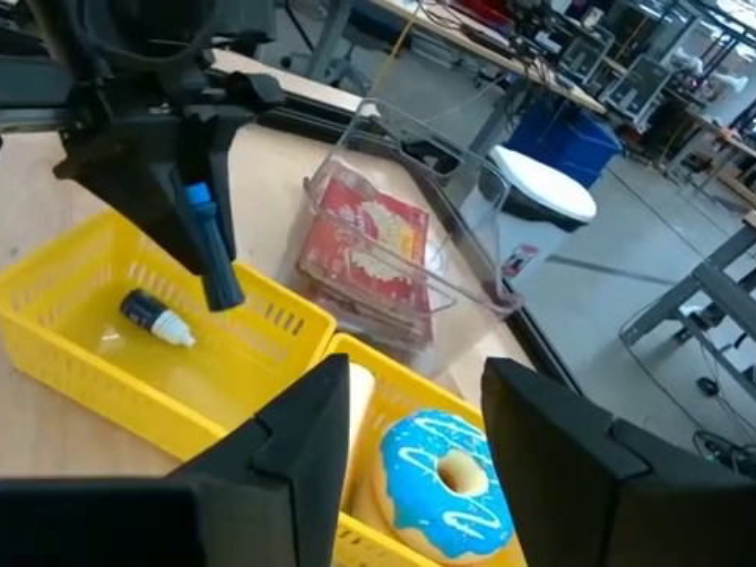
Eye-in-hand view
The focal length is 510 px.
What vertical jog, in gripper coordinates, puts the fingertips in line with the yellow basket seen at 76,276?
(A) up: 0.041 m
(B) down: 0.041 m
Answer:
B
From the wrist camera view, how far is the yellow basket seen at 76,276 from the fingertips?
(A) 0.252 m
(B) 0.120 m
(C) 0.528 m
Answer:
A
